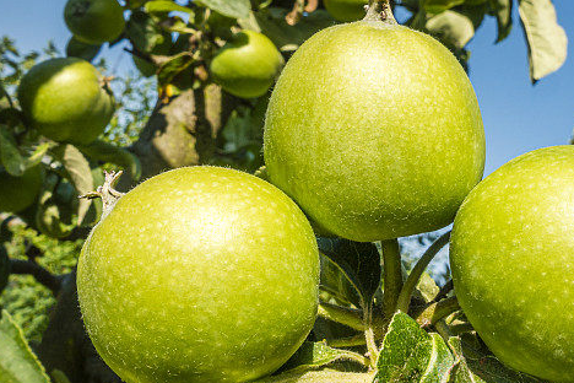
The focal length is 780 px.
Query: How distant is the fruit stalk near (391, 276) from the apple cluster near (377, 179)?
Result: 29 millimetres.
